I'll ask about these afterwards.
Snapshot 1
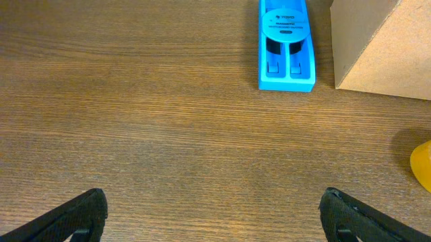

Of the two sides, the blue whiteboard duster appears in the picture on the right.
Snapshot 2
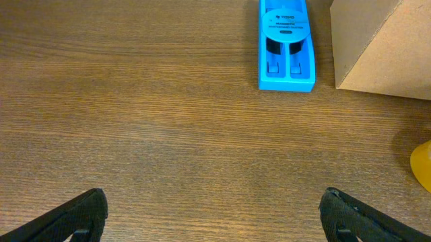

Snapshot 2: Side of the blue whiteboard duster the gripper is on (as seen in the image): left
